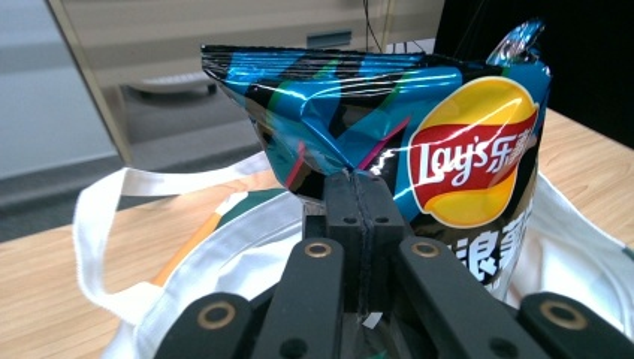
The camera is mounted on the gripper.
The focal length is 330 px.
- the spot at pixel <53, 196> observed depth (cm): 111
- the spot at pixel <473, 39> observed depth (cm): 124
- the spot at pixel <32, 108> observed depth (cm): 99
